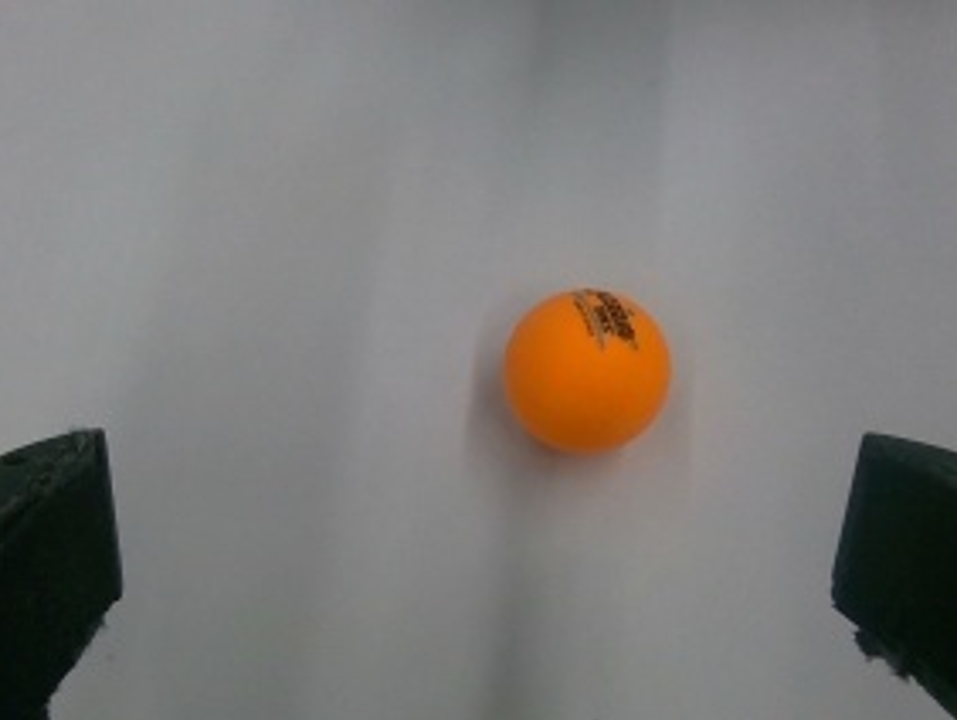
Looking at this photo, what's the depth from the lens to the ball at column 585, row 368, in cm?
approximately 16.5 centimetres
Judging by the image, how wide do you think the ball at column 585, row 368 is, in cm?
approximately 3.8 centimetres
